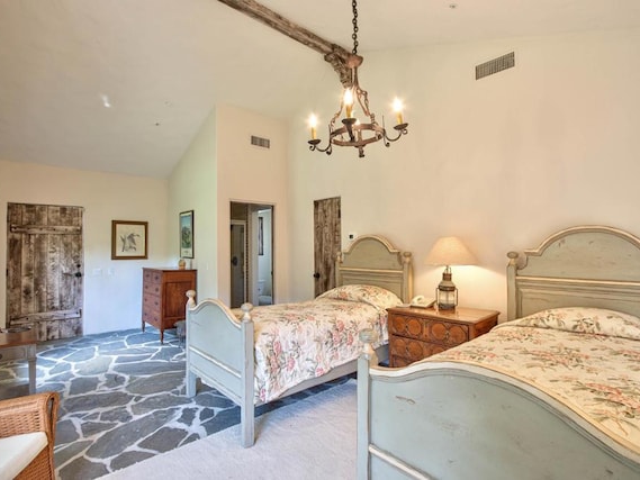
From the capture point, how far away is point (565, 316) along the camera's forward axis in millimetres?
2794

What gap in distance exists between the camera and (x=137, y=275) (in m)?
6.50

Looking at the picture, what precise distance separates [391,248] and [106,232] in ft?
16.3

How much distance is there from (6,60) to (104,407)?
12.8 ft

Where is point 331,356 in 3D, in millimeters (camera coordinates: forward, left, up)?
(3251, -100, -1062)

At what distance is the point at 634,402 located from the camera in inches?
58.3

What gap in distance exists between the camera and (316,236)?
18.1ft

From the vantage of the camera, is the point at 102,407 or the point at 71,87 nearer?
the point at 102,407

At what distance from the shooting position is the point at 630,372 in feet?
6.02

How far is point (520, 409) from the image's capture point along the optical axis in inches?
51.3

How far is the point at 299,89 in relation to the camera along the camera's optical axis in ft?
17.8

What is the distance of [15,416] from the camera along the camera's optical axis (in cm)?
180

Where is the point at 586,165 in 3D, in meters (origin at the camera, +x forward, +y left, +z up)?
(3.07, -2.27, 0.63)

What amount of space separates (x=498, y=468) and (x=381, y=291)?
2.89 meters

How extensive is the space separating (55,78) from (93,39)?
0.85 meters

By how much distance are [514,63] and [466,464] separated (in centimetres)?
356

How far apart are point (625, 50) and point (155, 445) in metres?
4.79

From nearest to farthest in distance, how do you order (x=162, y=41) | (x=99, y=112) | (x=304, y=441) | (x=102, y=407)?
(x=304, y=441), (x=102, y=407), (x=162, y=41), (x=99, y=112)

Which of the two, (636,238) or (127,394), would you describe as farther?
(127,394)

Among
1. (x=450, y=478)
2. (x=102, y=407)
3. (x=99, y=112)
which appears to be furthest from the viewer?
(x=99, y=112)

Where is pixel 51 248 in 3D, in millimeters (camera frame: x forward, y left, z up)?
(5720, 4336, -145)

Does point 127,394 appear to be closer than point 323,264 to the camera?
Yes

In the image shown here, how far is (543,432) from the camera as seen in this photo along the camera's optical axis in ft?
4.10
